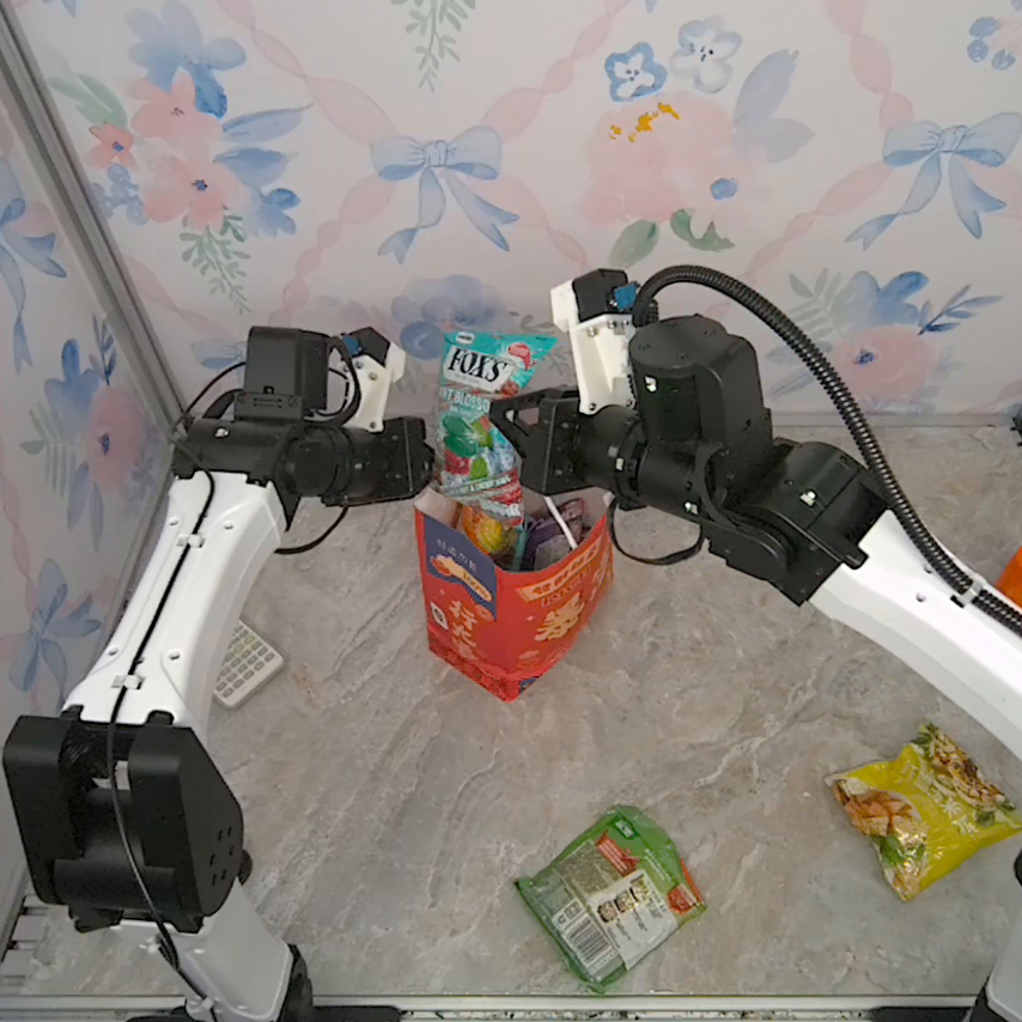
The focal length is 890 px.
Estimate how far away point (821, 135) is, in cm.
96.7
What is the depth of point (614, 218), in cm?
104.1
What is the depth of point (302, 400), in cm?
64.3
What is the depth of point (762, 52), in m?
0.901
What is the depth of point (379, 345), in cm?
76.9
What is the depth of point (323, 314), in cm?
113.0
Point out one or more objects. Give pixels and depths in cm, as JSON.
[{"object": "yellow snack bag", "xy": [925, 811], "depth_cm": 85.4}, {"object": "green snack bag barcode", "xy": [618, 892], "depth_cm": 82.9}, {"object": "white scientific calculator", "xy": [248, 662], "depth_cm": 97.9}]
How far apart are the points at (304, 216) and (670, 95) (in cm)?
43.1
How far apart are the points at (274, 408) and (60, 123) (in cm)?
54.1
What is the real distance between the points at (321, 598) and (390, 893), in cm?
35.4
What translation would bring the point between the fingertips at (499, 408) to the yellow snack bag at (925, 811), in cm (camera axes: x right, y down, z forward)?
39.6, 36.4, 17.8
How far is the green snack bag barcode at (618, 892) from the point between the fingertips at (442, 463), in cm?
43.1
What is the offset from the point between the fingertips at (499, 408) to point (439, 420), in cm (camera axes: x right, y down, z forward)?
-5.3, 0.3, 5.8
